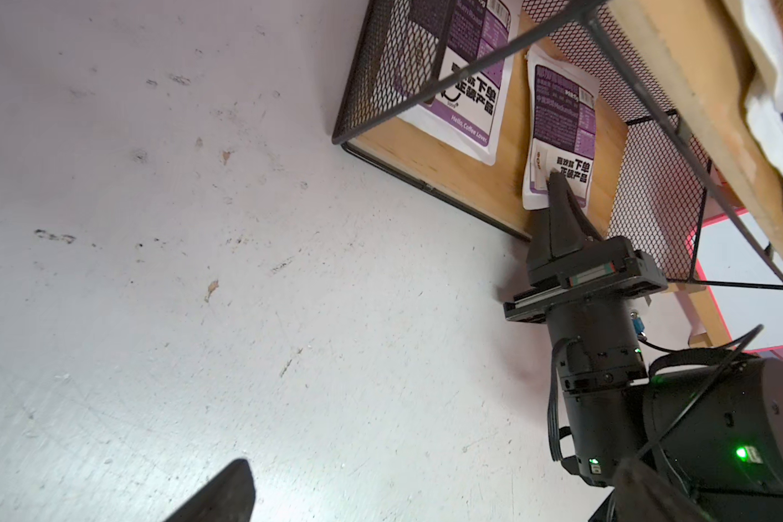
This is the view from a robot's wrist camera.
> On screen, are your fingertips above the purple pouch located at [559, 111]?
No.
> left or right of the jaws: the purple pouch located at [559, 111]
Right.
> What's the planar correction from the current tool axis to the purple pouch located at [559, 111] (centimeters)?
10.6cm to the right; 6.0cm up.
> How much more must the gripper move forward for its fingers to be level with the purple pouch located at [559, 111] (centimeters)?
26.8cm.
